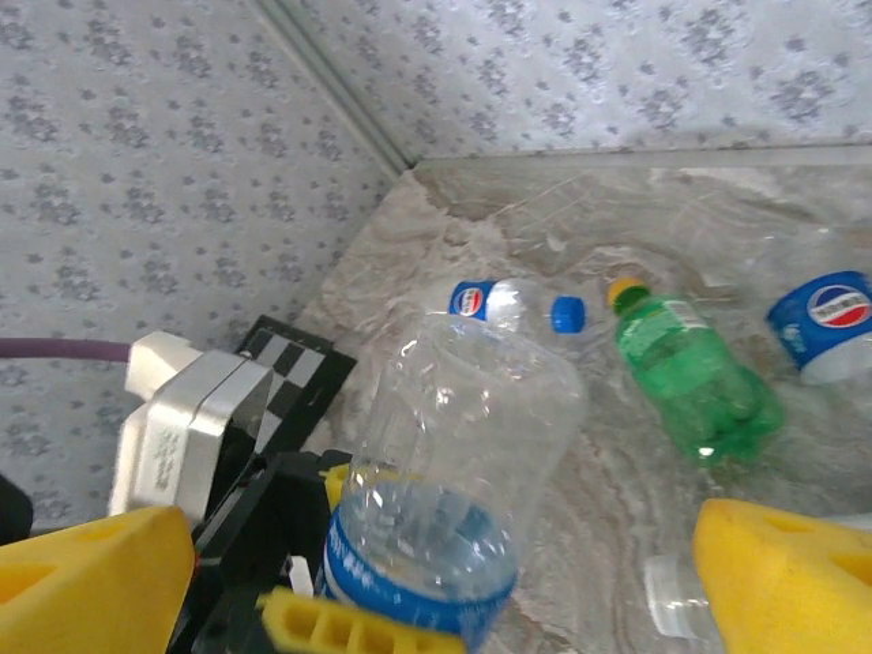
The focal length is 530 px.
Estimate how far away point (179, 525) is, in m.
0.091
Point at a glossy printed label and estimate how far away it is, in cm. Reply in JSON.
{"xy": [822, 314], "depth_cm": 29.3}
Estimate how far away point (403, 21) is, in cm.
58.7
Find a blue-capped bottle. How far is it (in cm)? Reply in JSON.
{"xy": [477, 412], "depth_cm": 15.8}
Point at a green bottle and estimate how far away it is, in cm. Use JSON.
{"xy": [718, 409], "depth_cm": 29.2}
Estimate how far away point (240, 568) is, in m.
0.186
